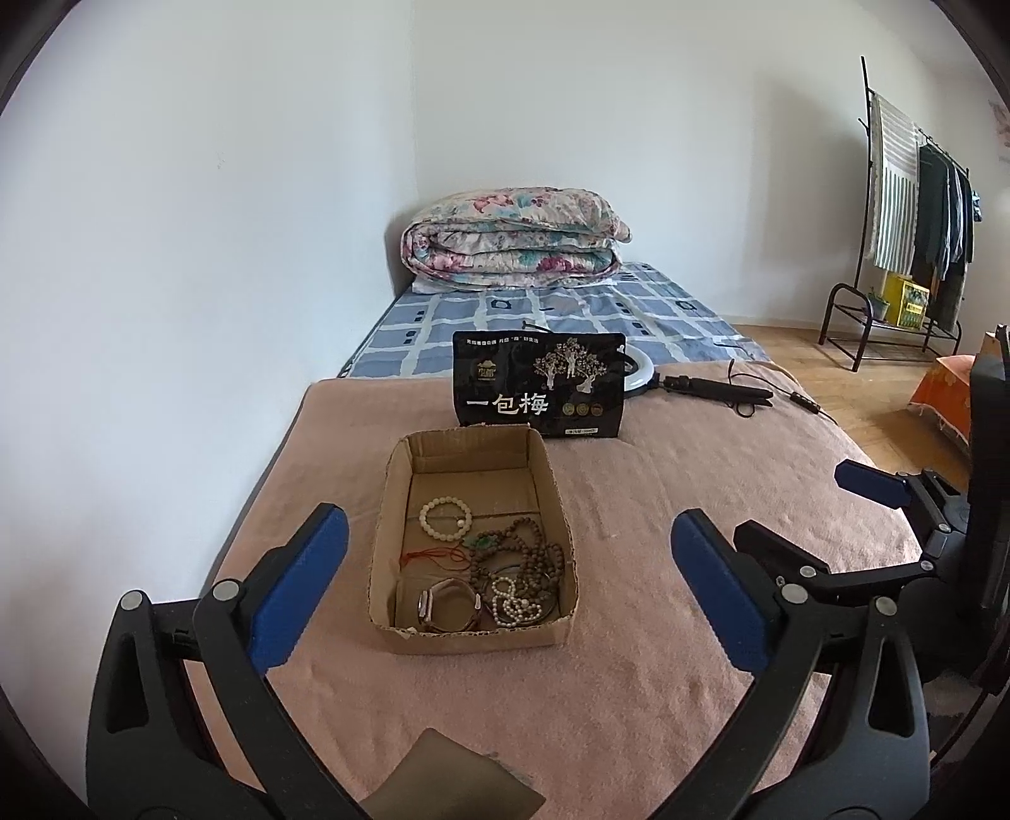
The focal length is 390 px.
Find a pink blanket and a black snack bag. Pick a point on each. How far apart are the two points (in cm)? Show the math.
Pink blanket: pixel (605, 718), depth ≈ 22.7 cm
Black snack bag: pixel (552, 383), depth ≈ 52.9 cm
Offset in the image plane ≈ 28.1 cm
Depth offset = 52.9 - 22.7 = 30.2 cm
Straight-line distance = √(offset in the image plane² + depth offset²) = √(28.1² + 30.2²) = 41.3 cm
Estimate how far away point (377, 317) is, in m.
1.072
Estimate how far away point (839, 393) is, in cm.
121.5
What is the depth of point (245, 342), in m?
0.462
